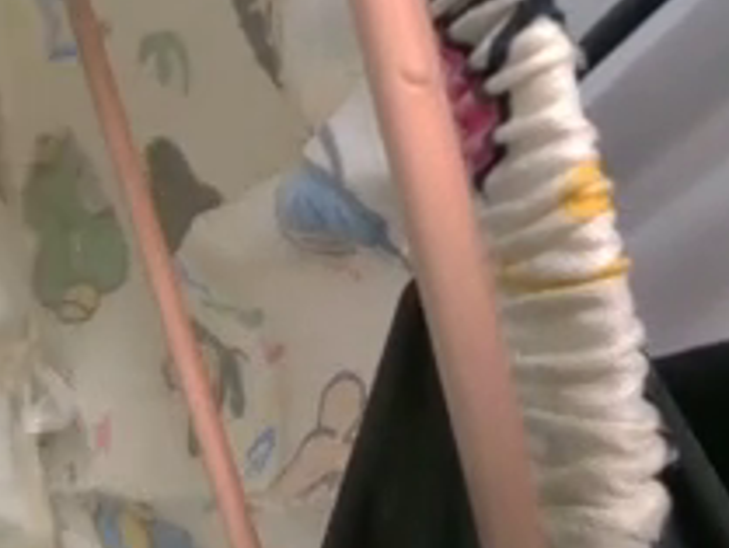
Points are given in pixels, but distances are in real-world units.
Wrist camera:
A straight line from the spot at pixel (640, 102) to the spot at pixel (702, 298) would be 25cm long.
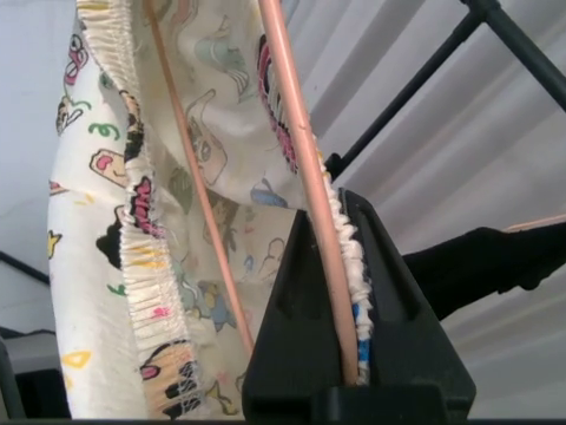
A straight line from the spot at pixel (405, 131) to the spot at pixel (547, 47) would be 46cm long.
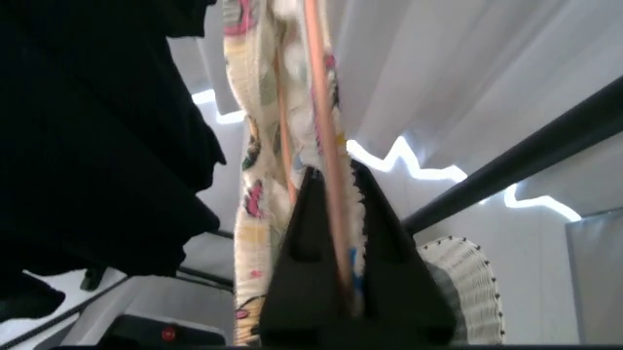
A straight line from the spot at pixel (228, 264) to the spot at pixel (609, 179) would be 121cm long.
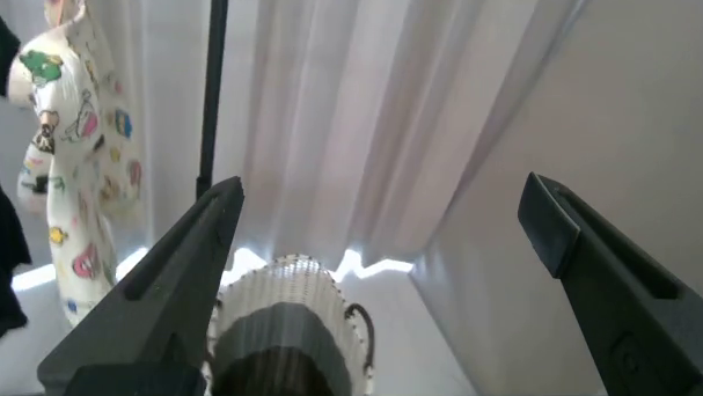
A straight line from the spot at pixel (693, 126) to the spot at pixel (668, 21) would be 27cm long.
